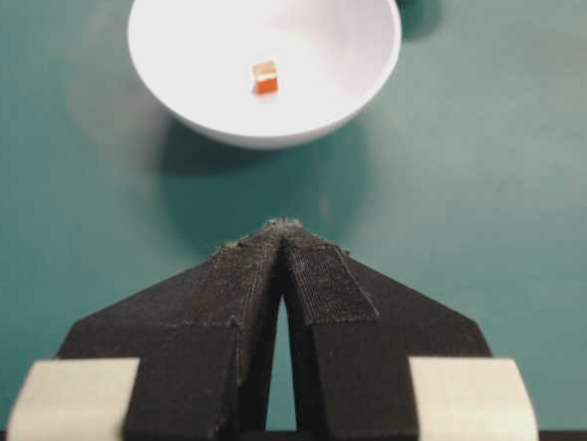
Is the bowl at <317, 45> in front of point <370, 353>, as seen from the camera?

no

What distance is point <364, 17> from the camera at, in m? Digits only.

0.222

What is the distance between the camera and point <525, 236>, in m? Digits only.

0.237

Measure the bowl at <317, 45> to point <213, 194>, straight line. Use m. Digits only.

0.072

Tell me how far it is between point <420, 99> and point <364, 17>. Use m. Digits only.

0.057

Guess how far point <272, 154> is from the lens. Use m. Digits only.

0.253

